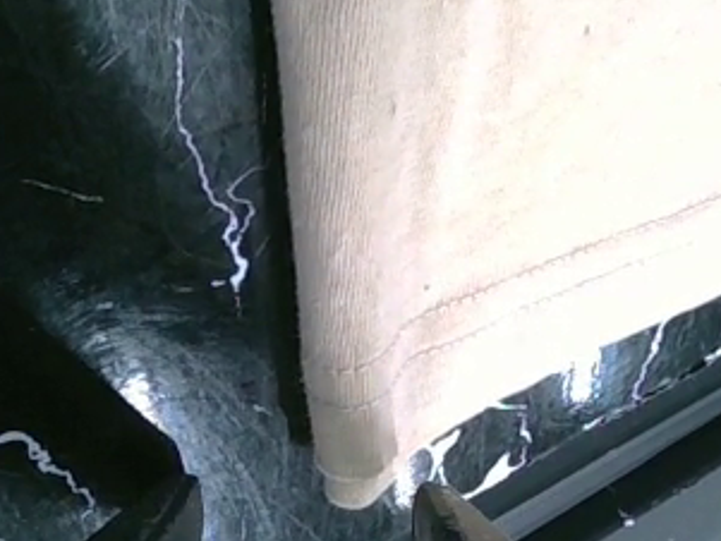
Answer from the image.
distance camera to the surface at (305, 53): 5 inches
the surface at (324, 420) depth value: 6 inches
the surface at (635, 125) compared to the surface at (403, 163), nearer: the surface at (403, 163)
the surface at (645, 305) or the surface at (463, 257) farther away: the surface at (645, 305)
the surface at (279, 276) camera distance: 5 inches
